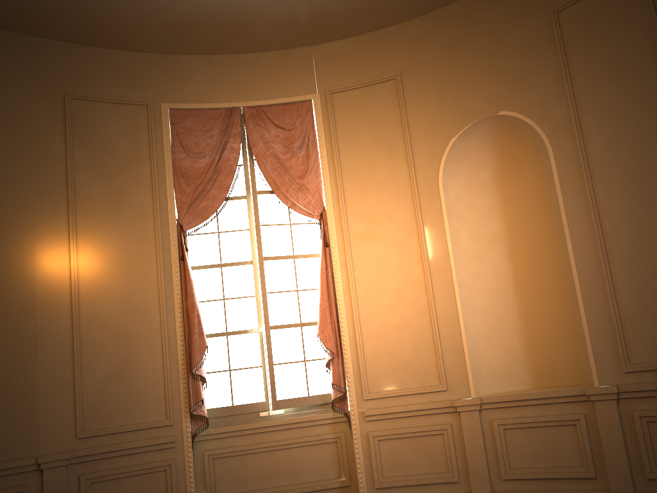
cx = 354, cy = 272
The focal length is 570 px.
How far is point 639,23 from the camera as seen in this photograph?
3.97 meters

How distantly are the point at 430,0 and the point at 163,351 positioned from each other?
3736 millimetres

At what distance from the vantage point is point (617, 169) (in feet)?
13.3

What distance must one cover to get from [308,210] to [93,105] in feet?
6.65

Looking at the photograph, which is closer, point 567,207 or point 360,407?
point 567,207

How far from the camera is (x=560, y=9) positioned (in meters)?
4.40

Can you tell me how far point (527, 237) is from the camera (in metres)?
4.91

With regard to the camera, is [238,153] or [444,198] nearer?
[444,198]

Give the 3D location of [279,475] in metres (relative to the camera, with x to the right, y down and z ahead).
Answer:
(-0.64, 1.74, 4.86)

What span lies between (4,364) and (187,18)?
3.08m

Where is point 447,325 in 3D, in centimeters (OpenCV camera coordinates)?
(76, 44, 468)

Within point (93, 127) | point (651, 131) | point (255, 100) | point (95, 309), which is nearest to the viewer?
point (651, 131)

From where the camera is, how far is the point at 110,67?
499cm

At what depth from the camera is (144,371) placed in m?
4.58

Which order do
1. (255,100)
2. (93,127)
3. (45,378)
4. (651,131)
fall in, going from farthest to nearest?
(255,100)
(93,127)
(45,378)
(651,131)

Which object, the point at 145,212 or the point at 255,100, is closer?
the point at 145,212

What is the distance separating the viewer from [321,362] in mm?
5046

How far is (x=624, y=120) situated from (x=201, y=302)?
3.69m

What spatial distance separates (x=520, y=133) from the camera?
4.80 meters

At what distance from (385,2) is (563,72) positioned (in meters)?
1.63

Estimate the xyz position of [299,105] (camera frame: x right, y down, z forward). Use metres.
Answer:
(-0.51, -1.55, 5.29)

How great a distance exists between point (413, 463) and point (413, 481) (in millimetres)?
132

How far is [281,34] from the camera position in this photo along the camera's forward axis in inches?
202
